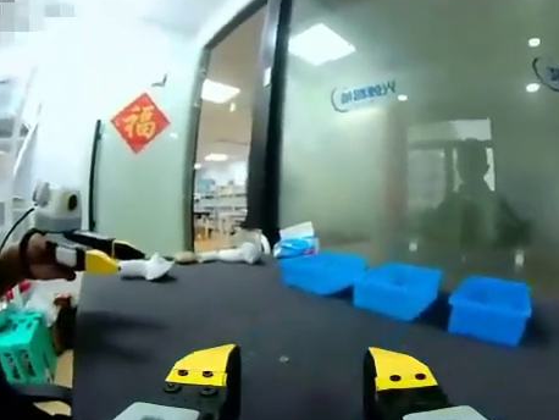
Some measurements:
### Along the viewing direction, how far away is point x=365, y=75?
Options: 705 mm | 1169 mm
705 mm

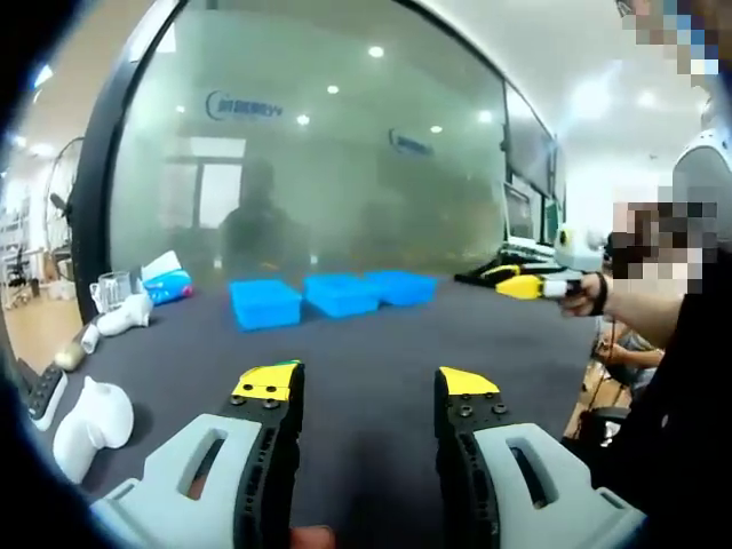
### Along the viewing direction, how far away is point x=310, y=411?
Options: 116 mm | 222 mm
222 mm

